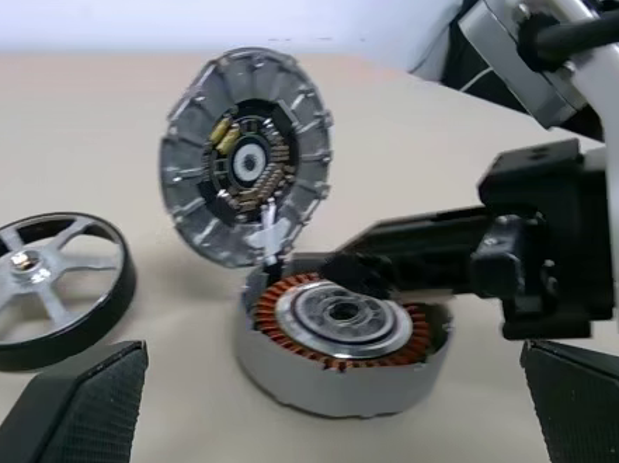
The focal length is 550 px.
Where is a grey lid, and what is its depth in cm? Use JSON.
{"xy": [244, 149], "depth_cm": 23.6}
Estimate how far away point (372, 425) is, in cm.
22.0
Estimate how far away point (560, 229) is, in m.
0.159
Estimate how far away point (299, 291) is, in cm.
25.3
